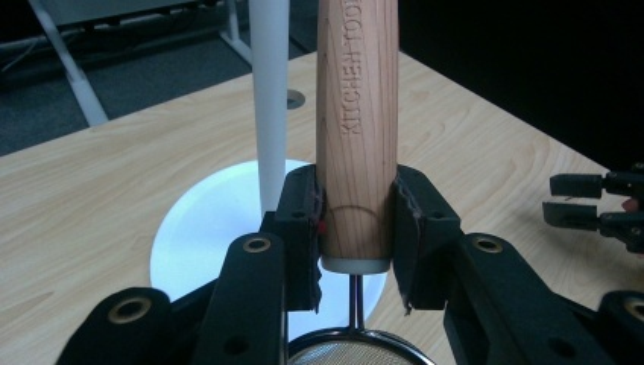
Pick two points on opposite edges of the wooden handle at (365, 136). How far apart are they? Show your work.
True size ≈ 2.3 cm
Edges: (316, 136), (395, 136)
Size in pixels = 395 - 316 = 79 px
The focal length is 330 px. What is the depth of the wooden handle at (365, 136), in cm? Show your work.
Distance from the camera = focal length · true size / size in pixels = 330 · 2.3 / 79 = 9.6 cm
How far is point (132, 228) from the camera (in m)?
0.306
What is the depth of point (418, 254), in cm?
7.7
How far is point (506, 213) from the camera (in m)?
0.359
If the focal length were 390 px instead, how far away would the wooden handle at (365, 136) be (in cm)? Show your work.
Distance from the camera = focal length · true size / size in pixels = 390 · 2.3 / 79 = 11.4 cm
